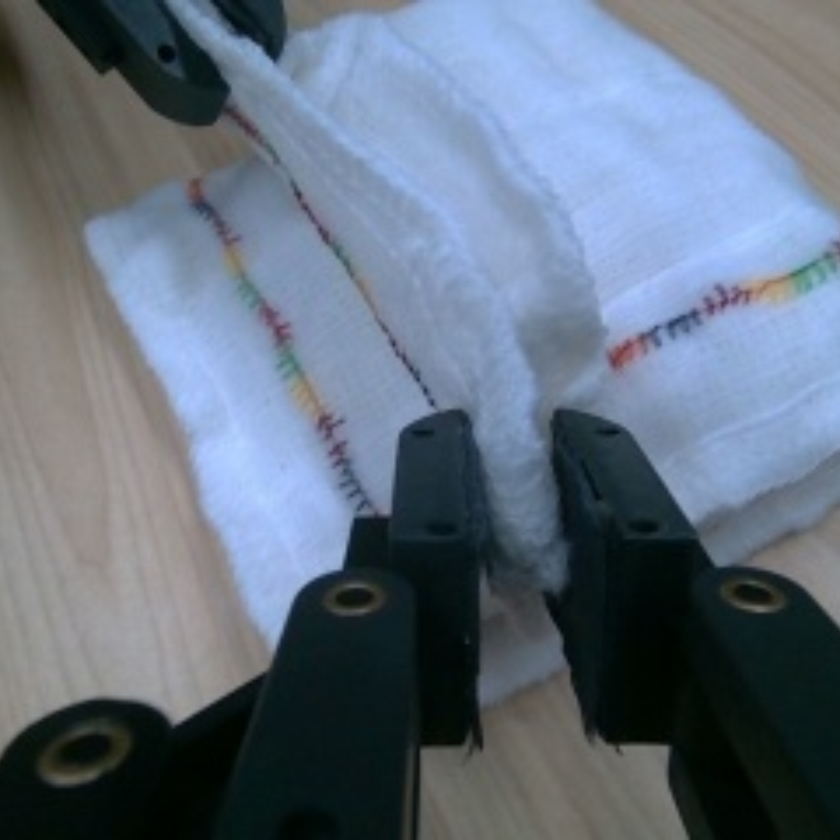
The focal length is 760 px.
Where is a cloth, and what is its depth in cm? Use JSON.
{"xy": [512, 236], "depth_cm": 11.9}
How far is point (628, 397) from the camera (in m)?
0.124
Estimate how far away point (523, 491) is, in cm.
9.2
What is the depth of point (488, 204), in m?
0.125
